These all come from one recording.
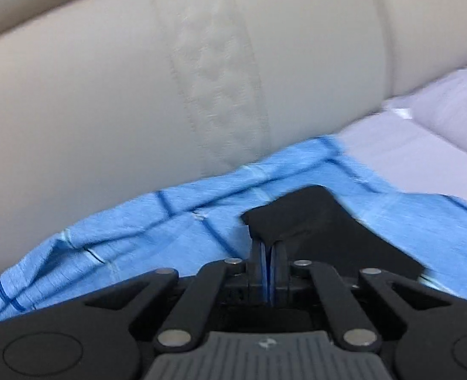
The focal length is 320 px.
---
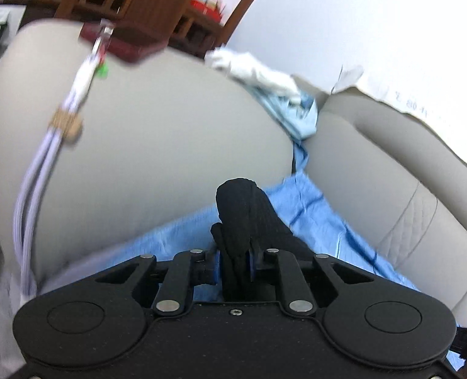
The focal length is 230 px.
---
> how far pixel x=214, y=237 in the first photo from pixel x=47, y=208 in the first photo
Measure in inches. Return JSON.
{"value_in": 6.2}
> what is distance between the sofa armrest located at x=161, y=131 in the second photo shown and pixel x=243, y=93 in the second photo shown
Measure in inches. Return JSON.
{"value_in": 10.4}
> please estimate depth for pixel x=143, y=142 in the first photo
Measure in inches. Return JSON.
{"value_in": 10.6}
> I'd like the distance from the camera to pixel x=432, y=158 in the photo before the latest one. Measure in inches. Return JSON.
{"value_in": 12.7}
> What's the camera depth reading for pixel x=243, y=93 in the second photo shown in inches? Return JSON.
{"value_in": 16.3}
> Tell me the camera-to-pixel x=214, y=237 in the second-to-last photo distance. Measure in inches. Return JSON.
{"value_in": 10.5}
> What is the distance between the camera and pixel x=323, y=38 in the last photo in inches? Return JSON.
{"value_in": 29.0}
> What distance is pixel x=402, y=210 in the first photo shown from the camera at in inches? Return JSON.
{"value_in": 10.0}
